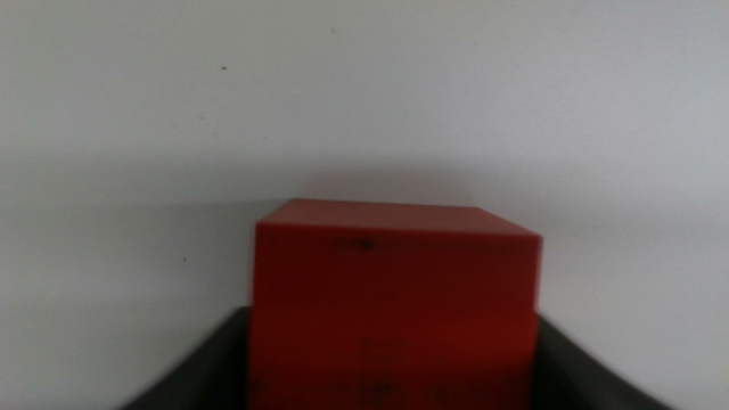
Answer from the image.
<question>More than 200 millimetres between the camera and the red cube at (392, 306)?</question>
<answer>no</answer>
<question>Determine whether the spot at pixel (679, 141) or the spot at pixel (473, 345) is closer to the camera.</question>
<answer>The spot at pixel (473, 345), I think.</answer>
<question>i need the depth for the spot at pixel (243, 374)
In millimetres, please.</question>
<answer>109 millimetres or so.</answer>
